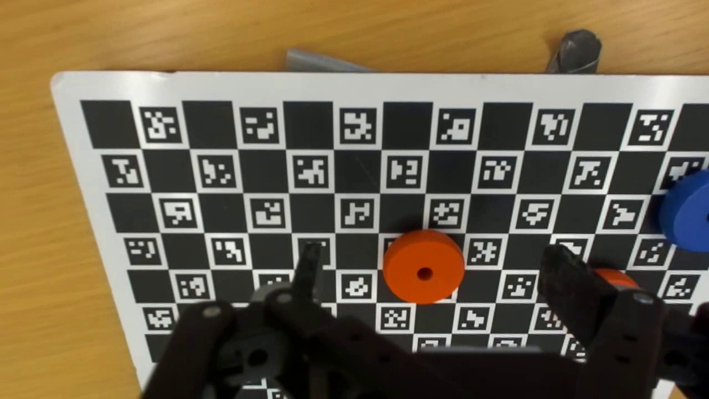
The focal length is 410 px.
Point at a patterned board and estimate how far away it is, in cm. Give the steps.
Location: (266, 177)
Edges: (93, 227), (657, 227)
Apparent size = 657 - 93 = 564 px
Actual size: about 25.7 cm
Distance from the camera = focal length * actual size / apparent size = 410 * 25.7 / 564 = 18.7 cm
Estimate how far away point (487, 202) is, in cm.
18.1
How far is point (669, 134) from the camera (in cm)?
16.8
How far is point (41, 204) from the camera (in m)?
0.20
